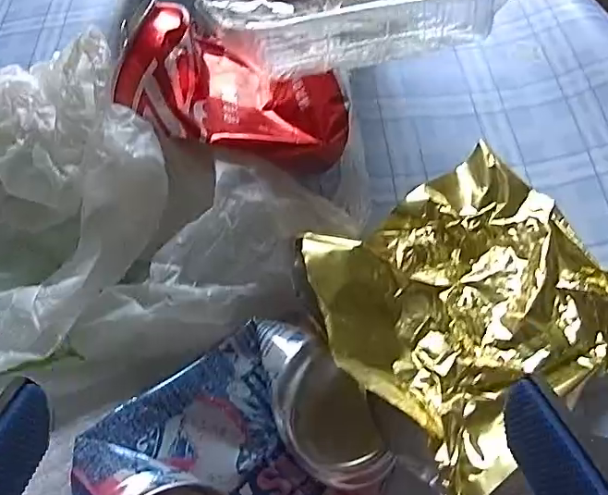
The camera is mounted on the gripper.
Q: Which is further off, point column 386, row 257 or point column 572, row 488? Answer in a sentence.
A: Of point column 386, row 257 and point column 572, row 488, the one farther from the camera is point column 386, row 257.
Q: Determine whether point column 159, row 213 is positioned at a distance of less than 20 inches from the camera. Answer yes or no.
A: Yes.
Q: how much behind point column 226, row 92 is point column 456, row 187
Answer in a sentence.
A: The depth gap between point column 226, row 92 and the farther point column 456, row 187 is 1.4 inches.
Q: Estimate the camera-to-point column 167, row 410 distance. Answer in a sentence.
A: Along the camera's viewing axis, point column 167, row 410 is 7.1 inches out.
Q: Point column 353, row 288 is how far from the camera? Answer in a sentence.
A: The z-distance from the camera to point column 353, row 288 is 7.5 inches.
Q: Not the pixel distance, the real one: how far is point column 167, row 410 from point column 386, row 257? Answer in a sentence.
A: The distance from point column 167, row 410 to point column 386, row 257 is 3.8 inches.
